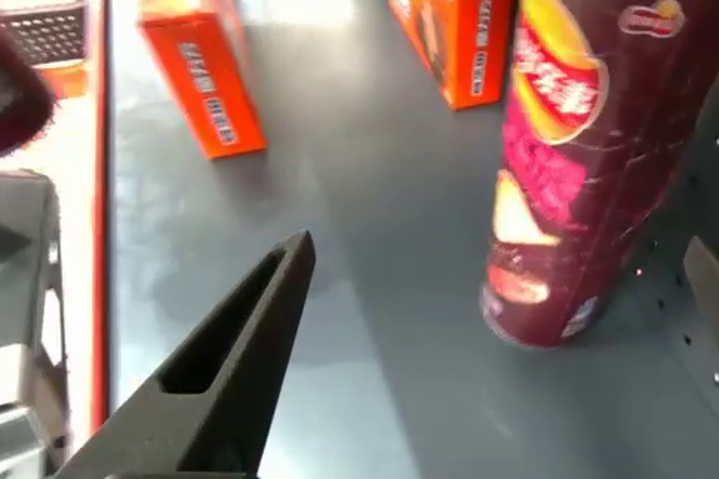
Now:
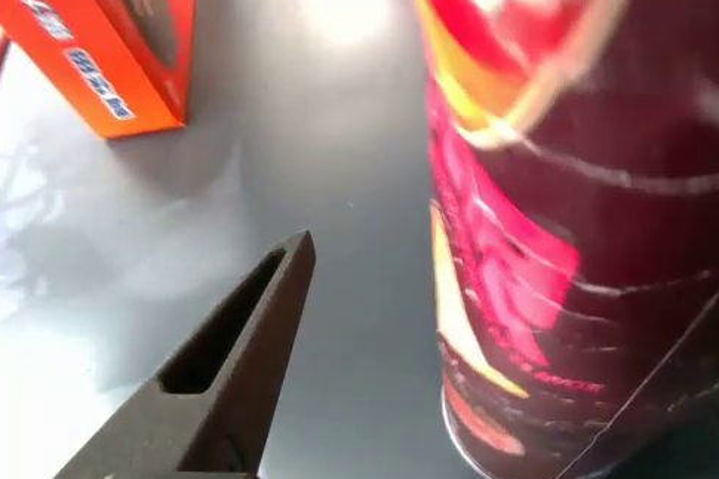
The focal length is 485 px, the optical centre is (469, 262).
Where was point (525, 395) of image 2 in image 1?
[542, 240]
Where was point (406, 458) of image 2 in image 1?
[456, 336]
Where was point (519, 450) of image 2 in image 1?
[533, 288]
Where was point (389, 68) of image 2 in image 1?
[402, 105]
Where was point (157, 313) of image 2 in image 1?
hidden
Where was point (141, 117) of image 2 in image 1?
[242, 142]
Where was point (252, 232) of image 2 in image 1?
[331, 215]
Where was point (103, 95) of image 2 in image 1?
[220, 128]
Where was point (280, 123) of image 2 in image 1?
[334, 145]
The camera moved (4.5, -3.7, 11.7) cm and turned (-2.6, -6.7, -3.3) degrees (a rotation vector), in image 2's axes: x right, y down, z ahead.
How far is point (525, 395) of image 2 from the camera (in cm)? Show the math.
Same point in image 1: (542, 240)
Lens distortion: small
Corrected for the turn = (542, 240) rotated by (2.6, 6.7, 3.3) degrees = (603, 223)
Disparity in y = 223 - 395 = -172 px
Pixels from centre = 223 - 262 = -39 px
Depth = (focal length · move down - pixels from centre · move ahead) / disparity = (485 · (-3.7) - (-39) · 11.7) / (-172) = (-1794.5 - (-456.3)) / (-172) = -1338.2 / (-172) = 7.8 cm
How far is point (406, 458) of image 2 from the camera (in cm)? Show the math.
Same point in image 1: (456, 336)
Lens distortion: small
Corrected for the turn = (456, 336) rotated by (2.6, 6.7, 3.3) degrees = (509, 315)
Disparity in y = 315 - 458 = -143 px
Pixels from centre = 315 - 262 = 53 px
Depth = (focal length · move down - pixels from centre · move ahead) / disparity = (485 · (-3.7) - 53 · 11.7) / (-143) = (-1794.5 - 620.1) / (-143) = -2414.6 / (-143) = 16.9 cm
